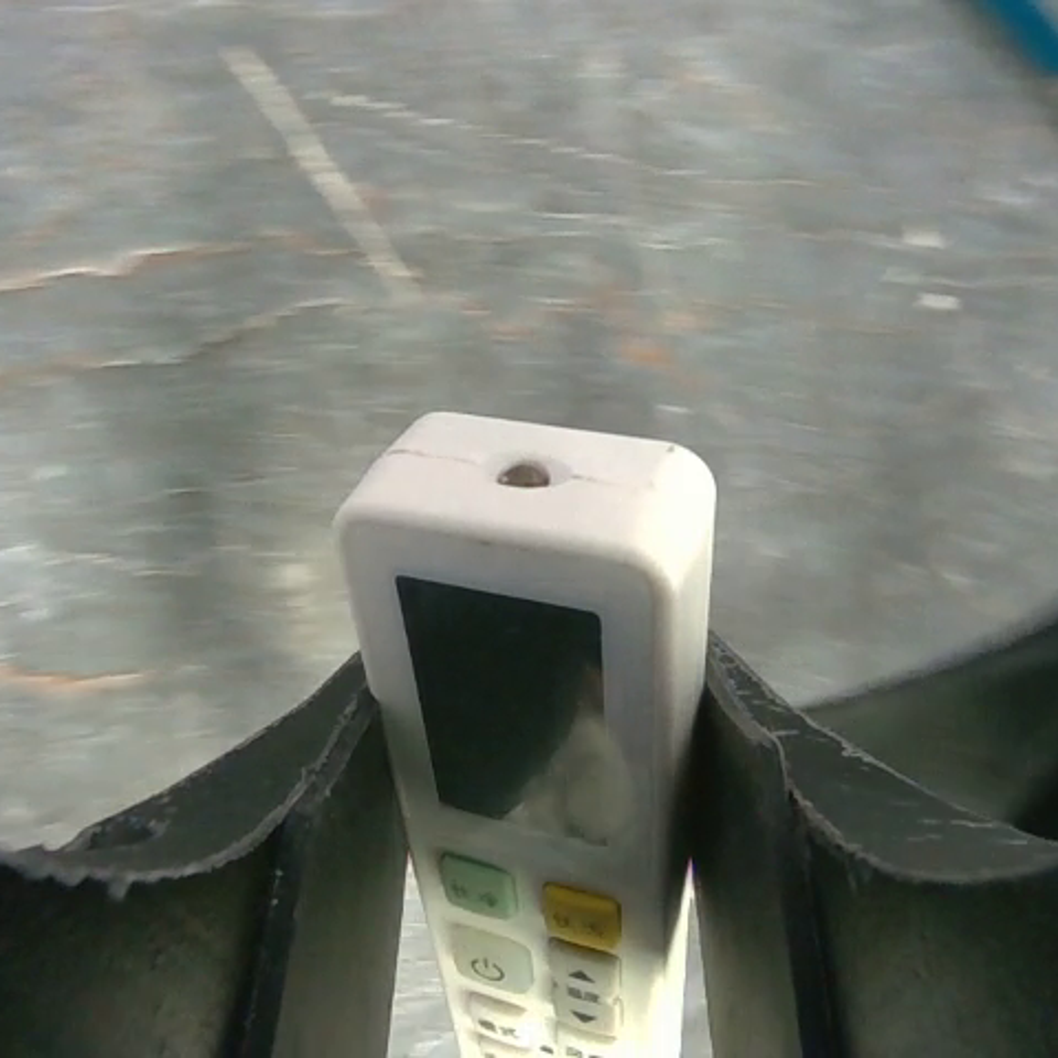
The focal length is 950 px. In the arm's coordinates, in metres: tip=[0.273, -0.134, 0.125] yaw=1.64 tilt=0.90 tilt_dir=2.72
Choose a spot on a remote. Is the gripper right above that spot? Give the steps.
Remote: at (521, 530)
Spot straight below the gripper: (330, 563)
Error right in the image ≈ -0.029 m (measured parallel to the ground, though from here the point appears right of the landing spot)
Error up in the image ≈ 0.026 m
Image right, in the arm's axes = (cos(yaw), sin(yaw)) = (cos(1.64), sin(1.64)) = (-0.069, 0.998)
Image up, in the arm's axes = (-sin(yaw), cos(yaw)) = (-0.998, -0.069)
Move = error right * image right + error up * image up = -0.029 * (-0.069, 0.998) + 0.026 * (-0.998, -0.069) = (-0.024, -0.031) m
New position = tip + move = (0.273, -0.134) + (-0.024, -0.031) = (0.249, -0.165) m
Length of the move = sqrt((-0.024)^2 + (-0.031)^2) = 0.039 m
Lined up (within 0.02 m)? 0.039 >= 0.02, so no
